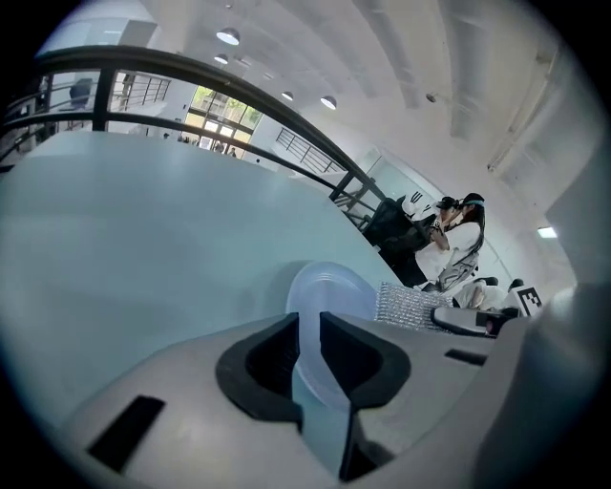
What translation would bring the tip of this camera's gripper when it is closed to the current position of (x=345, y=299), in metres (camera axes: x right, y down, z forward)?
(0.067, 0.058, 0.158)

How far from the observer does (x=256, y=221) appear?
0.309 metres

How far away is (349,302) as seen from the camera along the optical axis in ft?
0.886

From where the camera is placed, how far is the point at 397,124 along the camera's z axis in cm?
287.5

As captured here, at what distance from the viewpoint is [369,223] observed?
1239 mm

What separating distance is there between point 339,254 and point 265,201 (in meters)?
0.261

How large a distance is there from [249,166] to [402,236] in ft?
3.973

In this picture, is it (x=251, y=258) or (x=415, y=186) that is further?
(x=415, y=186)

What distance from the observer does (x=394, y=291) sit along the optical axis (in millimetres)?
186

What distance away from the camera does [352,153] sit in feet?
13.055

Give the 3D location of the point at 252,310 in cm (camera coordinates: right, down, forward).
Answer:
(-7.3, 9.2, 17.7)

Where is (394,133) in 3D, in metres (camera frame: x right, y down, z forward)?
(2.371, -2.963, 2.990)

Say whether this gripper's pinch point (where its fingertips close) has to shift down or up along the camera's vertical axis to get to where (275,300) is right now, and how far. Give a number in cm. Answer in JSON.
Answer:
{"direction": "down", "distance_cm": 3.5}

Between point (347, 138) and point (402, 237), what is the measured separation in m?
4.392

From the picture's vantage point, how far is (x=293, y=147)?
5.418 meters

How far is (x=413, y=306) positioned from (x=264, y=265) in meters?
0.243

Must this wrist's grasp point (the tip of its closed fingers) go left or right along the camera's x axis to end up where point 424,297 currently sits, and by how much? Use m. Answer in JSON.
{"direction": "right", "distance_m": 0.169}

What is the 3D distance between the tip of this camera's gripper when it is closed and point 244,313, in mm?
113

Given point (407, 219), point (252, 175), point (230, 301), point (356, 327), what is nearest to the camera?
point (356, 327)

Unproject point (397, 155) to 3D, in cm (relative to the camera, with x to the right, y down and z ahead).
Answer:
(238.2, -230.4, 309.1)

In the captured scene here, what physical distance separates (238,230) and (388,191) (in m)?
5.463

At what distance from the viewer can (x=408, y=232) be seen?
1051 millimetres

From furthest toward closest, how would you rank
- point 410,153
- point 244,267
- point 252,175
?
1. point 410,153
2. point 252,175
3. point 244,267

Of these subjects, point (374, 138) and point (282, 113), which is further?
point (374, 138)

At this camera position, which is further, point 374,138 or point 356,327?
point 374,138

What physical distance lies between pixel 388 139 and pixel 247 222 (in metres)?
4.624

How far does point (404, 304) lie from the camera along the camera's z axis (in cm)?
17.5
